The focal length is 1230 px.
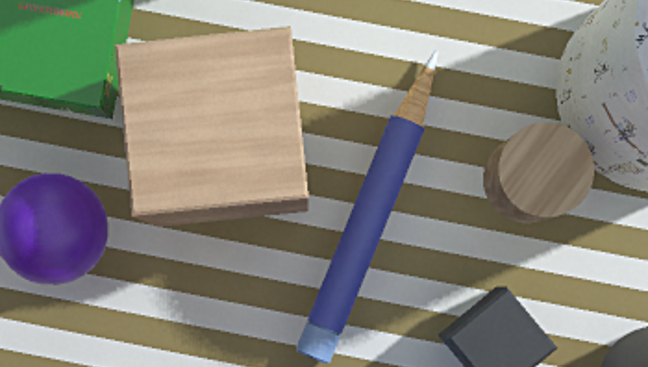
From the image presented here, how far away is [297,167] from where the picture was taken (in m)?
0.415

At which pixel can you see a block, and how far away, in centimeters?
(211,126), 41.6 centimeters

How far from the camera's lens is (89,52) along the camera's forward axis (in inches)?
18.27

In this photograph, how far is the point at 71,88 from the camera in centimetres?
46.3

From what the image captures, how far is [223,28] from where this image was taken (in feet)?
1.623

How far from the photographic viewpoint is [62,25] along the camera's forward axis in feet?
1.525
